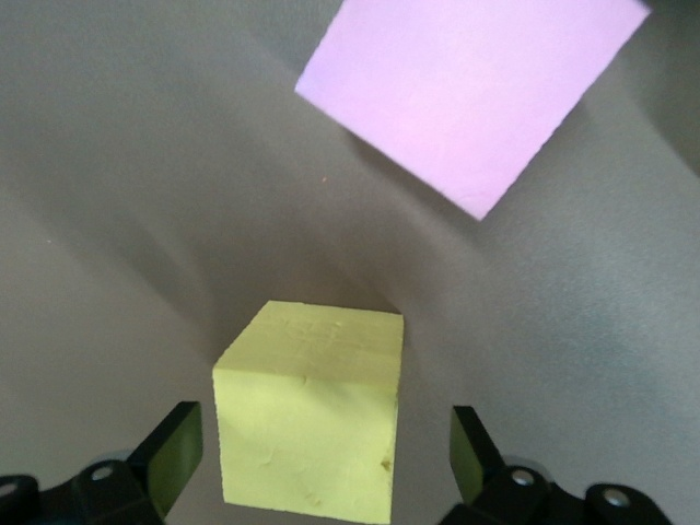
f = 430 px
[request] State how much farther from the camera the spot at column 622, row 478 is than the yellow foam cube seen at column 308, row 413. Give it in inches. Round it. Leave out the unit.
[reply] 2
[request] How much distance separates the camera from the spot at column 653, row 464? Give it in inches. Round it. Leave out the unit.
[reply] 8
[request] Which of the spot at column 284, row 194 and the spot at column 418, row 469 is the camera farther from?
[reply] spot at column 418, row 469
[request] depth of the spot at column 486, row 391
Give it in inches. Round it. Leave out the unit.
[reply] 8
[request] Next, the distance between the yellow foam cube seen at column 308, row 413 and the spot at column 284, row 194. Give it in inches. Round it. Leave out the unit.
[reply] 4
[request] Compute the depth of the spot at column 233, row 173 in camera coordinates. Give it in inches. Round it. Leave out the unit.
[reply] 7
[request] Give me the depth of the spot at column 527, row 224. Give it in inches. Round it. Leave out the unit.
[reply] 7
